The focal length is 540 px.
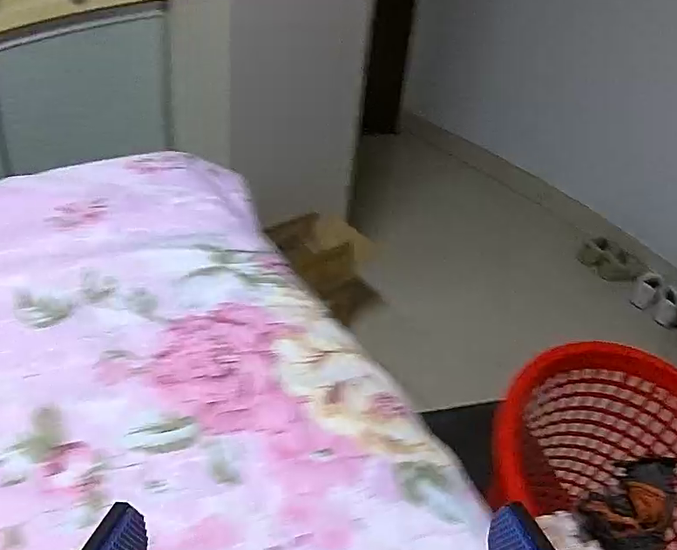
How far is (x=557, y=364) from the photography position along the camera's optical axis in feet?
1.00

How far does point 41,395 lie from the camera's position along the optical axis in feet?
0.72

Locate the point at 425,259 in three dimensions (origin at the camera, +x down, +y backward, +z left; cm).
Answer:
(-5.0, -159.3, -25.9)

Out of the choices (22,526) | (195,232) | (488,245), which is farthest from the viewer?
(488,245)

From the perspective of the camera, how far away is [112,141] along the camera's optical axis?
3.571 feet

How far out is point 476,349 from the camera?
1.30 metres

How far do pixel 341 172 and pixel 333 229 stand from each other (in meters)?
0.13

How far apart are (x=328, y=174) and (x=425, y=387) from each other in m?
0.52

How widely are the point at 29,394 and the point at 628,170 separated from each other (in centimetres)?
197.3

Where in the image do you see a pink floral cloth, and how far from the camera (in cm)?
(106, 354), 24.4 cm

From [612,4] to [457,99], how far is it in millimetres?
841

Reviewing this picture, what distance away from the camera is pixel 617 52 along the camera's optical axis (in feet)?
5.24

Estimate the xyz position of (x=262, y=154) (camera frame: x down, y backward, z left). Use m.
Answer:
(-0.242, -1.048, 0.147)

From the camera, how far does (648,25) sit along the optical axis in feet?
4.79

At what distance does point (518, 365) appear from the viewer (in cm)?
126.8

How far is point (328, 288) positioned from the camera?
1134mm

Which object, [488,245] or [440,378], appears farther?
[488,245]

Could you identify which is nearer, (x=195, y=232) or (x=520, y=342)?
(x=195, y=232)
